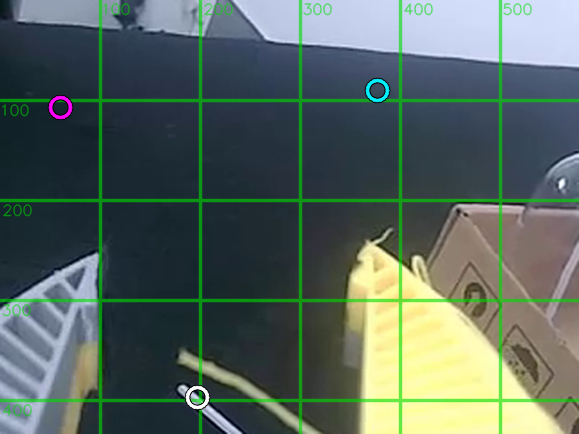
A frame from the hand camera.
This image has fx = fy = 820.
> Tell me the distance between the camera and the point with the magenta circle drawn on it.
0.408 m.
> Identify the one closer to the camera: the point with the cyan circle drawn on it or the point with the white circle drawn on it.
The point with the white circle drawn on it.
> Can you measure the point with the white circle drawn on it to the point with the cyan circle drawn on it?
0.311 m.
